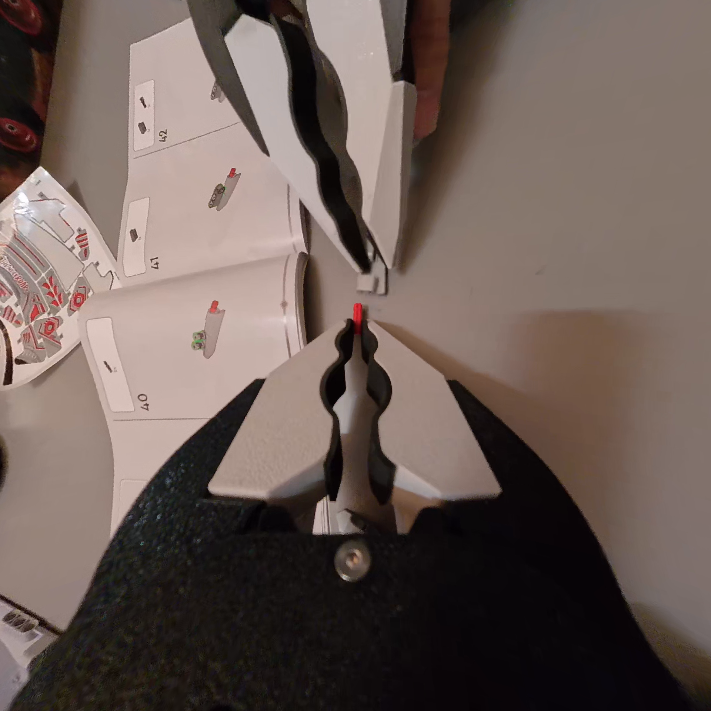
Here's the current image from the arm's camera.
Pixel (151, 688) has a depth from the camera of 4 centimeters.
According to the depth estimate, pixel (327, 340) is 12 centimeters from the camera.
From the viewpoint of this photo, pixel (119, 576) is 5 centimeters away.
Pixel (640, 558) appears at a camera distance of 12 centimeters.
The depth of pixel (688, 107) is 13 centimeters.
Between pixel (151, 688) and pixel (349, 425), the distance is 11 centimeters.
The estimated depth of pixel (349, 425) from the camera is 15 centimeters.
